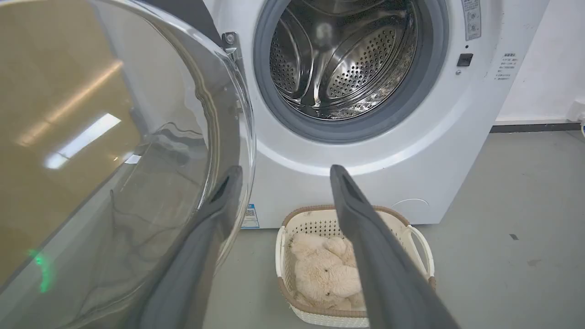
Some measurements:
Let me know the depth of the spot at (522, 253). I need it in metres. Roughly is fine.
0.58 metres

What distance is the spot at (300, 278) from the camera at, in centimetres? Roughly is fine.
45 centimetres

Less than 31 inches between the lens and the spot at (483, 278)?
Yes

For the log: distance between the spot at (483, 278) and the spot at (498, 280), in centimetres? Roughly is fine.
3 centimetres

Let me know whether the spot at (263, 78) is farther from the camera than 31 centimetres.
Yes

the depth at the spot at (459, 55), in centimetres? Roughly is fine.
38 centimetres

